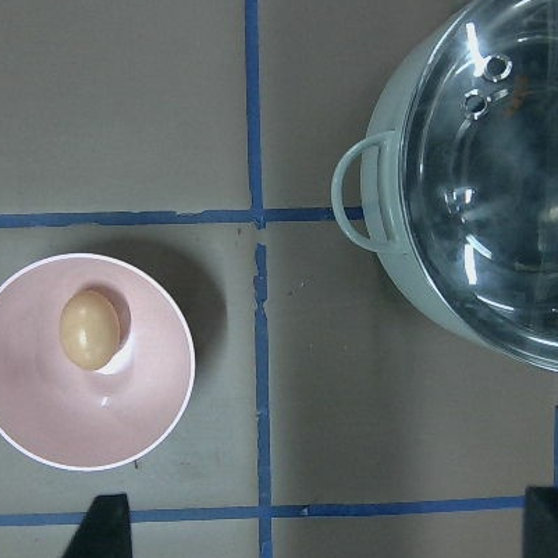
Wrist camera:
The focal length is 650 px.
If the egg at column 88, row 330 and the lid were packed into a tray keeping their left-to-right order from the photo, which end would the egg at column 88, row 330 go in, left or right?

left

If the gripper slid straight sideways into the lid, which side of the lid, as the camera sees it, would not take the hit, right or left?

right

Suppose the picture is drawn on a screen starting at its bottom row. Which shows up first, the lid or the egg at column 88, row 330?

the egg

